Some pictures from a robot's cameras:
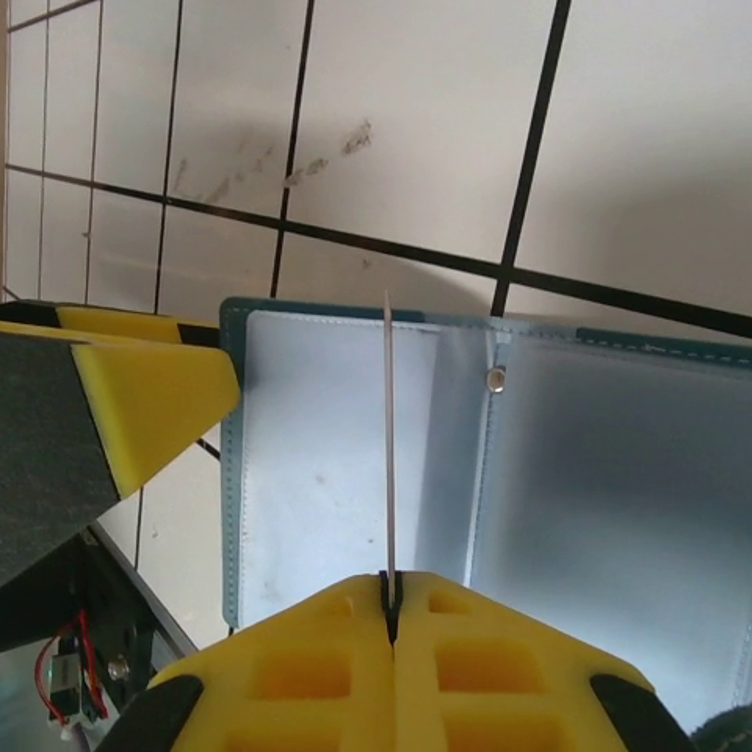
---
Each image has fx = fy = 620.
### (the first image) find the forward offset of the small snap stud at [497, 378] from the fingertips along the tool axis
Approx. 6.5 centimetres.

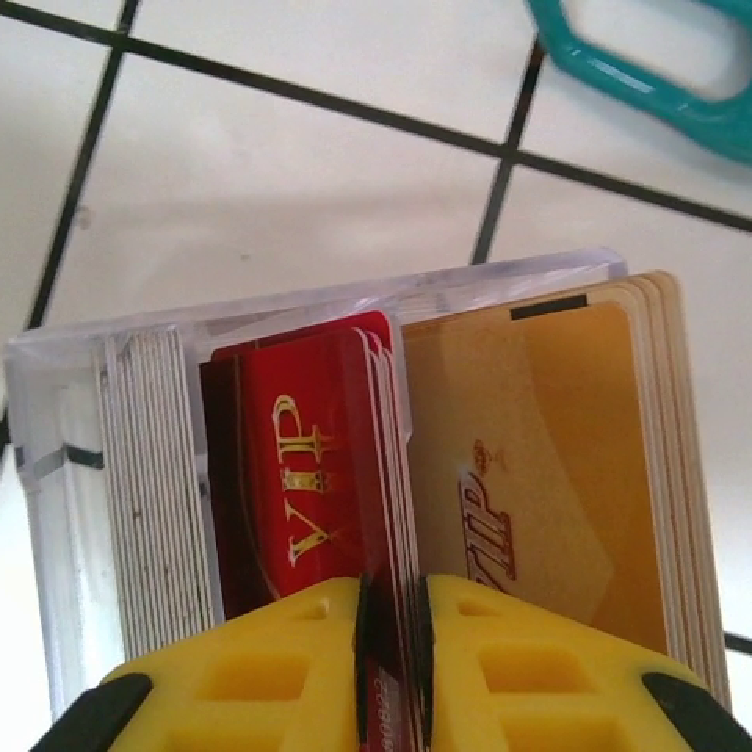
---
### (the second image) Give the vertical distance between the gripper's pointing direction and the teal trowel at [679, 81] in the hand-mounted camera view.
Up by 7.2 centimetres.

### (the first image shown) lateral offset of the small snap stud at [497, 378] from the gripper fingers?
Right by 2.6 centimetres.

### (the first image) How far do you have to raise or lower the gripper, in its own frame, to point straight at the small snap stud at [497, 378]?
Up by 0.7 centimetres.

